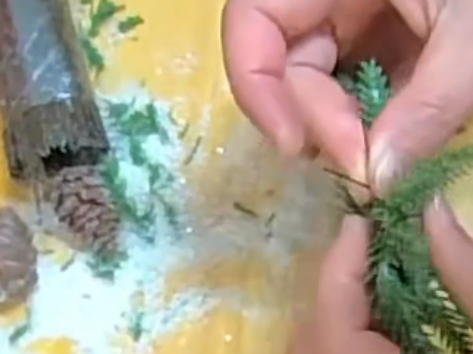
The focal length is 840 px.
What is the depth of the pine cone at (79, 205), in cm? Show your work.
Opposite edges: (64, 168), (109, 257)
True span ≈ 3.8 cm
Span in the image = √((109 - 64)² + (257 - 168)²) = 100 px
Depth = focal length × true span / span in the image = 840 × 3.8 / 100 = 31.9 cm
